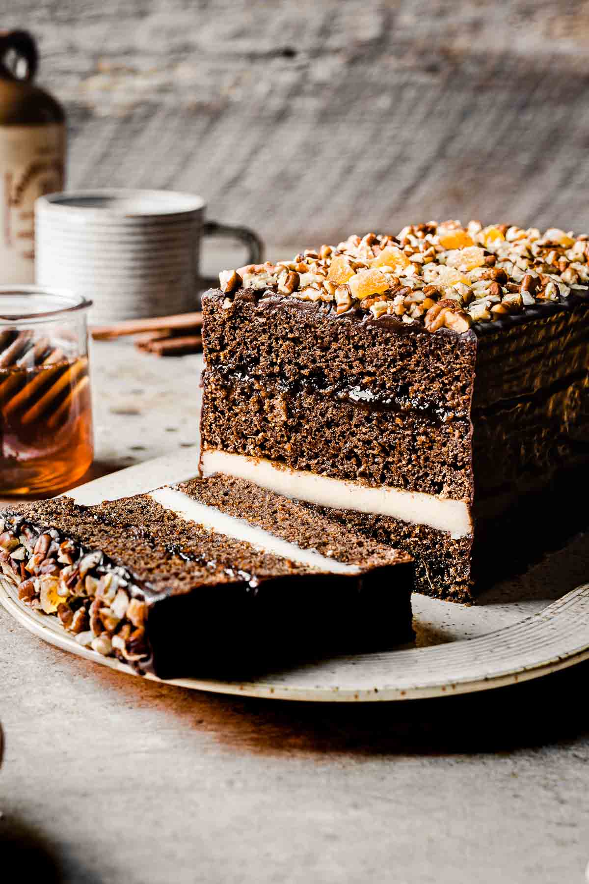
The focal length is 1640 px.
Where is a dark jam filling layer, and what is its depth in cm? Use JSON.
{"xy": [342, 393], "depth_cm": 59.5}
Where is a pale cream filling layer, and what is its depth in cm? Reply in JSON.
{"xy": [344, 491], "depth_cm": 60.2}
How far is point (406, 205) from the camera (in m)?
1.002
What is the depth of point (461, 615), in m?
0.569
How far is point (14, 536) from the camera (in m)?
0.557
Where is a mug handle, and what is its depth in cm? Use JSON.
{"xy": [233, 235], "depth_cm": 89.1}
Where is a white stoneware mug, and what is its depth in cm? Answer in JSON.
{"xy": [127, 249], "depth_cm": 82.4}
